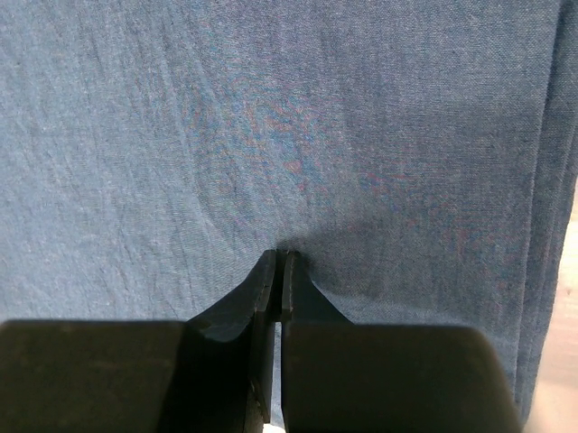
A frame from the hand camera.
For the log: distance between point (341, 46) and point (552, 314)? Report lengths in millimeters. 108mm
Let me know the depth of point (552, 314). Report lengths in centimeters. 11.4cm
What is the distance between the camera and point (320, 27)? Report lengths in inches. 4.0in
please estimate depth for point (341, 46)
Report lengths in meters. 0.102m
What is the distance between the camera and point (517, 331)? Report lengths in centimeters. 11.9cm
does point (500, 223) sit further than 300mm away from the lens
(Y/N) N
